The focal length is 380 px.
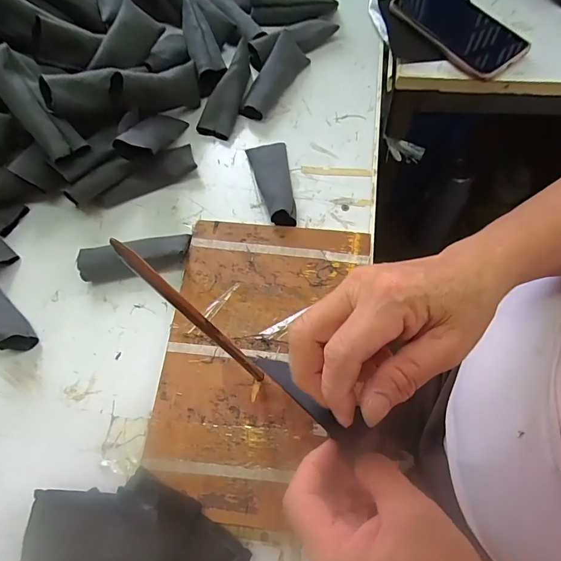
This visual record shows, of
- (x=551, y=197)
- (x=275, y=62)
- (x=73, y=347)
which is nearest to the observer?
(x=551, y=197)

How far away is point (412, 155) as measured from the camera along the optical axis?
22.42 inches

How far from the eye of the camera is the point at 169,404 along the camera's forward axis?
0.329 metres

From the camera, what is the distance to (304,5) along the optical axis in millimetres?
510

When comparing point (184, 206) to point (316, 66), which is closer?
point (184, 206)

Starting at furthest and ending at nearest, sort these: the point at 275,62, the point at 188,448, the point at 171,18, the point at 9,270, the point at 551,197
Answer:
the point at 171,18 → the point at 275,62 → the point at 9,270 → the point at 188,448 → the point at 551,197

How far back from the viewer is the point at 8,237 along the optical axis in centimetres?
43.3

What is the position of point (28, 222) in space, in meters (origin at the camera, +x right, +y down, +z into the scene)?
(-0.270, -0.058, 0.441)

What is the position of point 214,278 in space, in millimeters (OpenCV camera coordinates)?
(-62, 1, 379)

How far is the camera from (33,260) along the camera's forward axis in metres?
0.421

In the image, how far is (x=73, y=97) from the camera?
1.313 ft

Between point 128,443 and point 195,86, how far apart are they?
385 mm

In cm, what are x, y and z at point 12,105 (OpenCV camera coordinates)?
(-24.9, -15.9, 39.9)

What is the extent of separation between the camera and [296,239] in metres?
0.387

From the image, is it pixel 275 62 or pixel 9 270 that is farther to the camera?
pixel 275 62

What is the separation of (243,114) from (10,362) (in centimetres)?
35.8

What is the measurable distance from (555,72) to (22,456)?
0.678m

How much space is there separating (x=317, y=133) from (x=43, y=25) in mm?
279

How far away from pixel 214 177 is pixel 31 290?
222 millimetres

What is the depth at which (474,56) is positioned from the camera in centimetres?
71.9

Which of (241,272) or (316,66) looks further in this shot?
(316,66)

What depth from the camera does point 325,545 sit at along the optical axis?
0.162 metres

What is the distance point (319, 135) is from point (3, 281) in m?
0.369
